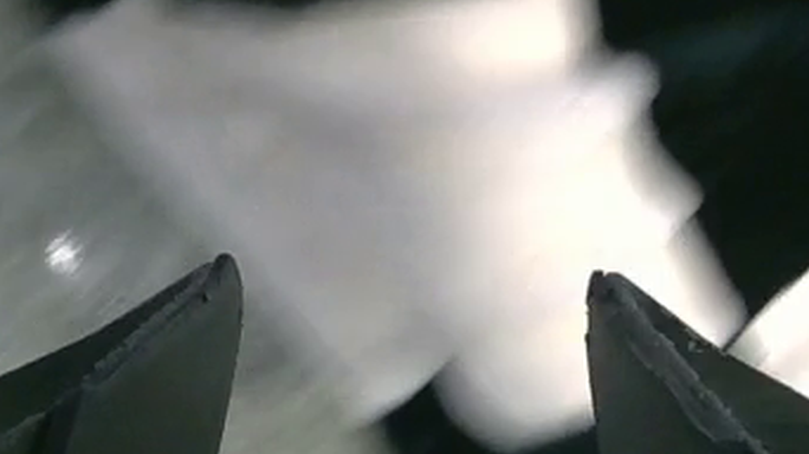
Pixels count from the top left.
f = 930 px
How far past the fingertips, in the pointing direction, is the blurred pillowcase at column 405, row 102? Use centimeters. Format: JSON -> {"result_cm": 10.6}
